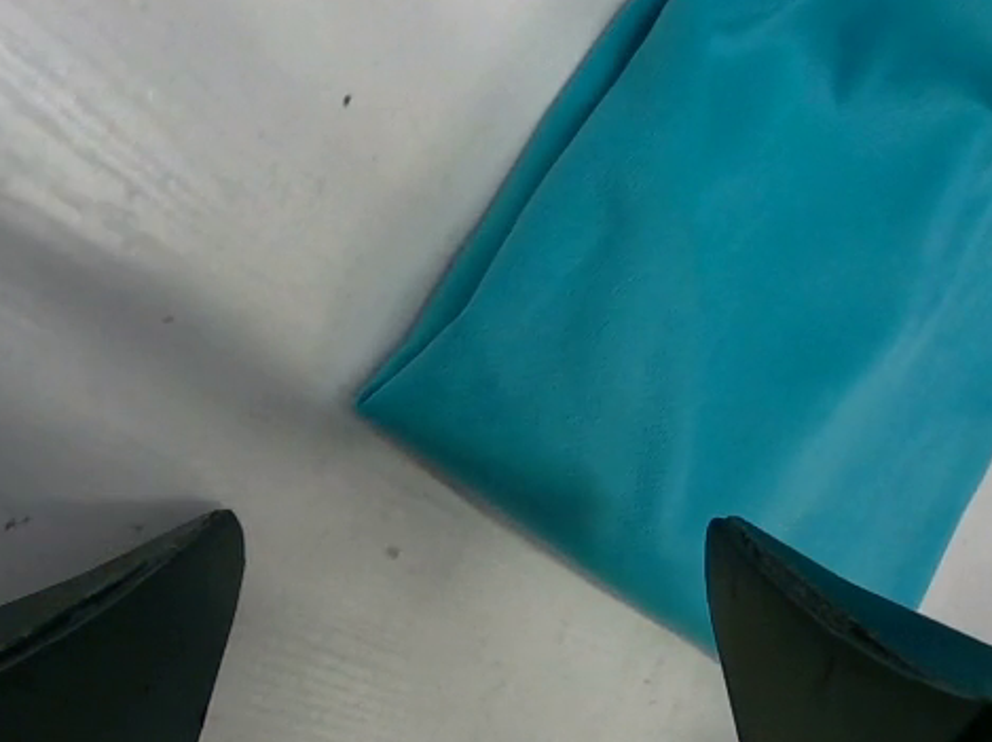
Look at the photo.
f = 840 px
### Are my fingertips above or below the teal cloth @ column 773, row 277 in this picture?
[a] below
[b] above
[a] below

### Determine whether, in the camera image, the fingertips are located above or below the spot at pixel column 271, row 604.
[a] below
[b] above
[b] above

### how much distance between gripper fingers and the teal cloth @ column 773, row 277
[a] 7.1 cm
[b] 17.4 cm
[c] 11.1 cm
[c] 11.1 cm

